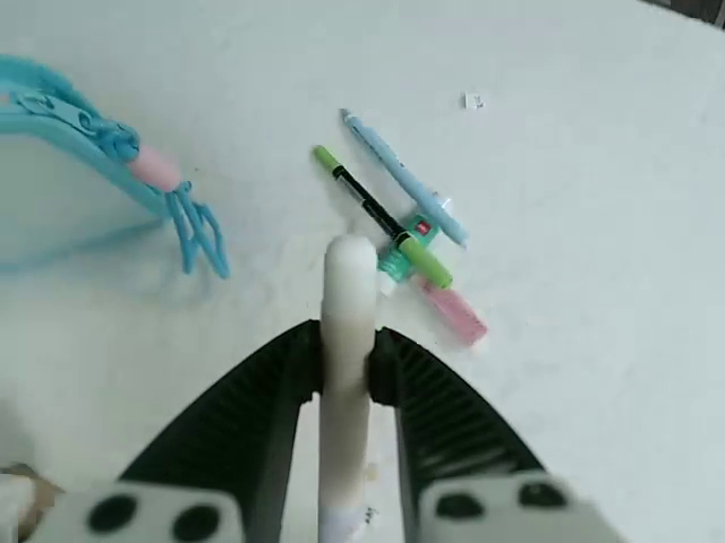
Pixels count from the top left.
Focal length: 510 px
Is point column 650, row 69 more than 8 inches from where the picture was taken? Return a boolean. True
For this image, is point column 530, row 365 less than 21 inches away from the camera? Return a boolean. True
Need depth of point column 153, row 362 from the camera. Report lengths in inches. A rough figure will do. Say it as you would aloud. Thirteen inches
the camera and the white stick at column 346, row 396 less than 2 inches apart? Return a boolean. False
